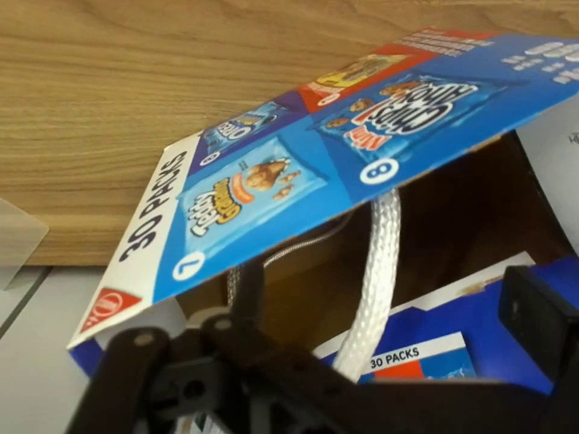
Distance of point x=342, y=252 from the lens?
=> approx. 42.1 centimetres
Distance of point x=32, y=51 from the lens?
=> approx. 33.3 centimetres
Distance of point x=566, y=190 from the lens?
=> approx. 19.7 centimetres
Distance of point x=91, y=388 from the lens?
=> approx. 9.2 centimetres
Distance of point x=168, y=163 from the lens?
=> approx. 31.5 centimetres
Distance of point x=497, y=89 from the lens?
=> approx. 16.7 centimetres
